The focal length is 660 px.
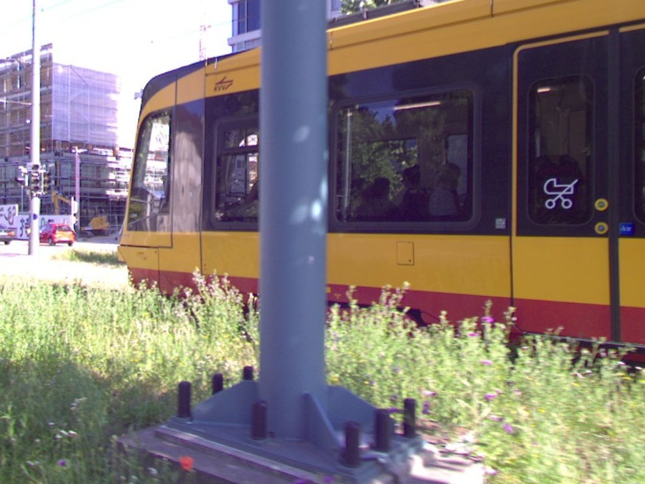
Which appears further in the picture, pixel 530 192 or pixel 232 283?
pixel 232 283

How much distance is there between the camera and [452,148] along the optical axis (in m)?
6.48

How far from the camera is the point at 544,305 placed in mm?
5681

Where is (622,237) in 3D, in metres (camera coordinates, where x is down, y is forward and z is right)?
(-0.05, 5.33, 2.23)

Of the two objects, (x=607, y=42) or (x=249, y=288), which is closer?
(x=607, y=42)

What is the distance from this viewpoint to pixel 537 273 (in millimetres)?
5677

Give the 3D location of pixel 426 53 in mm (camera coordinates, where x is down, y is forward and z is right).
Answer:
(-1694, 6197, 945)

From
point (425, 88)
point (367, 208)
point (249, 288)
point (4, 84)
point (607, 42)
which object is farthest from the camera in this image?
point (4, 84)

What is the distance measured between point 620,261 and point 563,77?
151 cm

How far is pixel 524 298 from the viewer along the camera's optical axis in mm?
5632

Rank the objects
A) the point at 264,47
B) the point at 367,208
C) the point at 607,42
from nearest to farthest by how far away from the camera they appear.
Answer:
the point at 264,47 < the point at 607,42 < the point at 367,208

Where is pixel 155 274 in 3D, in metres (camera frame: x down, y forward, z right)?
(0.41, 8.34, -2.17)

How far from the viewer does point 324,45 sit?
300cm

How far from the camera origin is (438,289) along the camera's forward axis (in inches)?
243

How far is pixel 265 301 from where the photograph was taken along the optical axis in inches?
287

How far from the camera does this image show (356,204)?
22.1 ft

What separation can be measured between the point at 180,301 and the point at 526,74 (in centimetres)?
454

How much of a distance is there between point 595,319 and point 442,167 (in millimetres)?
1779

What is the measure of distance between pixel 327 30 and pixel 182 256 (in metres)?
5.41

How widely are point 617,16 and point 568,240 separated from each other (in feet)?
5.62

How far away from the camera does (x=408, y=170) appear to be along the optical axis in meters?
6.26

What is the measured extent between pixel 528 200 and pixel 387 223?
137 cm

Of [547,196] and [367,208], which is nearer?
[547,196]
